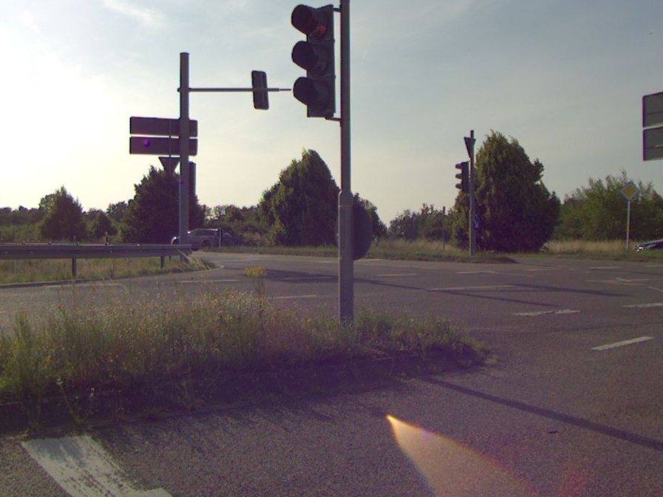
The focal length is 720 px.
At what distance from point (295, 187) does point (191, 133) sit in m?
30.8

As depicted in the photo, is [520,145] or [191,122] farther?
[520,145]

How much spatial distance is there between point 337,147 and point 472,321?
12.5 ft

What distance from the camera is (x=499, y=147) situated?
48379 mm

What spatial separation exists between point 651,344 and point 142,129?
777 inches

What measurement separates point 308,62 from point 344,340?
9.30ft

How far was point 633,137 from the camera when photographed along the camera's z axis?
108ft

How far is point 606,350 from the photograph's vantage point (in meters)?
8.58

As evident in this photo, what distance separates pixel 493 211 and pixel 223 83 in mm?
26061

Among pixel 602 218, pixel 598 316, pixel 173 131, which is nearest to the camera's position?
pixel 598 316

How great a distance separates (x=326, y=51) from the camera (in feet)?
25.1

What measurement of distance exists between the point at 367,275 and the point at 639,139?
19.9 m

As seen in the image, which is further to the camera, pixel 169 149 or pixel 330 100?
pixel 169 149

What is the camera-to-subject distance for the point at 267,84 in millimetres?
26755

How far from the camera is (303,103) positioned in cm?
772

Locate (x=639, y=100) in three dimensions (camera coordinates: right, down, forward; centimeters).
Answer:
(1272, -601, 3256)

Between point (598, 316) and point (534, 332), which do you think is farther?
point (598, 316)

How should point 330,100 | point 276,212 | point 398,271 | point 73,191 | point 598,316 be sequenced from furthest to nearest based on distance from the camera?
1. point 73,191
2. point 276,212
3. point 398,271
4. point 598,316
5. point 330,100

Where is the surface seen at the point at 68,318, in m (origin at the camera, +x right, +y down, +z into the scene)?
(-2.17, 0.56, 5.73)

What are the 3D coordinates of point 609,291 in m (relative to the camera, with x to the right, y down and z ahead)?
(5.39, 0.79, 15.39)

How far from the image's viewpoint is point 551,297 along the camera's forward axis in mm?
13832

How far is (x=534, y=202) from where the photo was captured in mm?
47897

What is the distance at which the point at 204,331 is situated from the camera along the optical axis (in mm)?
6647
